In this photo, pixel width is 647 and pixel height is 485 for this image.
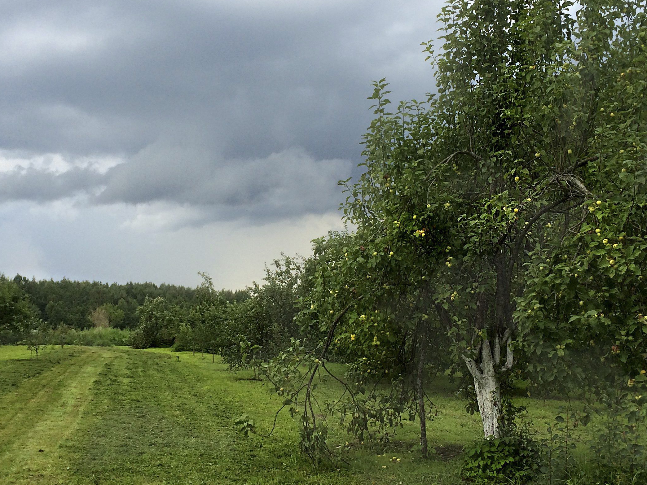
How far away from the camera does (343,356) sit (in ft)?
40.0

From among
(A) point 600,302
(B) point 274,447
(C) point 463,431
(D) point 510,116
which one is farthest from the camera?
(C) point 463,431

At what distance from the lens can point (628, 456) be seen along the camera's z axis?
6.23 meters

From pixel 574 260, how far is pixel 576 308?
18.1 inches

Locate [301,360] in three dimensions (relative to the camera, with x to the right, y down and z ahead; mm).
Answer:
(-353, 1821, 8645)

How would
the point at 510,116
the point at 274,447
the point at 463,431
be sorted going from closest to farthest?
the point at 510,116 < the point at 274,447 < the point at 463,431

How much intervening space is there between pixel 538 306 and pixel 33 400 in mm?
14443

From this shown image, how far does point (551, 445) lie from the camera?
823 cm

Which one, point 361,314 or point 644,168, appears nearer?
point 644,168

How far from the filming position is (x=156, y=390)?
61.3 ft

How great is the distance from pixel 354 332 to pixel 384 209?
187 cm

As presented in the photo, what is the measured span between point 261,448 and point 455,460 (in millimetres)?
3646

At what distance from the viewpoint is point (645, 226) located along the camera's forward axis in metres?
5.23

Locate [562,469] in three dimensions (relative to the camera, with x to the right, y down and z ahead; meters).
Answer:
(2.69, 2.57, 6.52)

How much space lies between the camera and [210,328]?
1243 inches

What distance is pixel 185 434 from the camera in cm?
1192

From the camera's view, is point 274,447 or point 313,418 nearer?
point 313,418

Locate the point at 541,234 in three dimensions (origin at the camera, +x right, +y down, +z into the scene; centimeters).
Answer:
(316, -11, 837)

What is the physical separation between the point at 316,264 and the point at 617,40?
12.5 m

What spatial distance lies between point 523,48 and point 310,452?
718cm

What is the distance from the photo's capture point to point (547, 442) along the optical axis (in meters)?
8.52

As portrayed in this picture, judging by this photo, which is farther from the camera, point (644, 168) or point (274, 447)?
point (274, 447)

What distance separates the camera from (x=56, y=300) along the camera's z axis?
72796 millimetres
